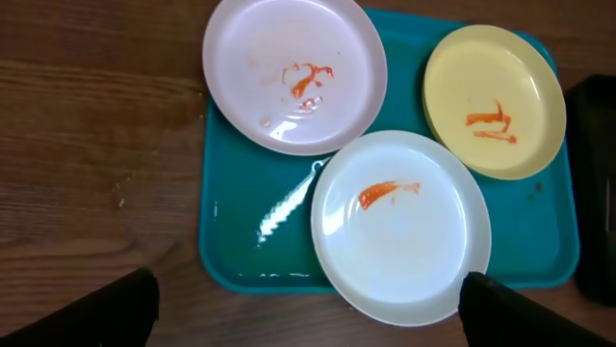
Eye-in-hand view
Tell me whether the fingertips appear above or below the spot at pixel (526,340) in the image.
In the image, the fingertips are above the spot at pixel (526,340).
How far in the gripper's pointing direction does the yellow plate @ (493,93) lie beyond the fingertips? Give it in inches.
The yellow plate @ (493,93): 12.2 in.
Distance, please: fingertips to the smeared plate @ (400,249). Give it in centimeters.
Close to 24.1 cm.
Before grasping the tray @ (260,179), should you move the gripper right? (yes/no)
no
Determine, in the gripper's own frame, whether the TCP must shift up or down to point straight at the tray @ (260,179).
Move the gripper down.
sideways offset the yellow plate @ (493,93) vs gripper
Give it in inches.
Close to 8.7 in right.
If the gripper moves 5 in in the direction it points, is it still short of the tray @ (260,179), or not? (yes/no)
yes
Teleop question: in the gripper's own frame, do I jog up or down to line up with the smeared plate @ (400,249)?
Move down.
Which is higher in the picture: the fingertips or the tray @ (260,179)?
The tray @ (260,179) is higher in the picture.
